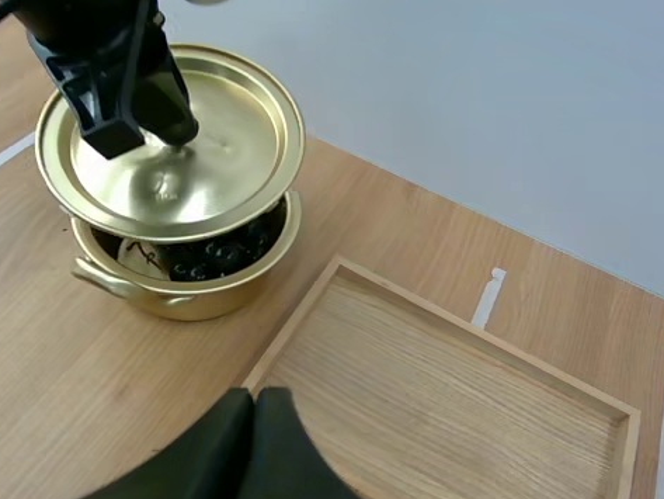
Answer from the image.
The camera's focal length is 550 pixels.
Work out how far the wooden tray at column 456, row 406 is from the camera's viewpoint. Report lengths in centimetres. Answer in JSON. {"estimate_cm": 39.6}
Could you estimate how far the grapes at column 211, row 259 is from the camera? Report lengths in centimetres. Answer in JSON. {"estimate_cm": 37.2}
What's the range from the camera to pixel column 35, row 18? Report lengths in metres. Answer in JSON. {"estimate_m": 0.221}
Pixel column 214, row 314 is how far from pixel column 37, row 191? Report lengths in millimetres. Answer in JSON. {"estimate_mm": 207}
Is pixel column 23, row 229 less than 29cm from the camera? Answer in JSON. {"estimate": false}
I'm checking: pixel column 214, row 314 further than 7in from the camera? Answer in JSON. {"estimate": true}
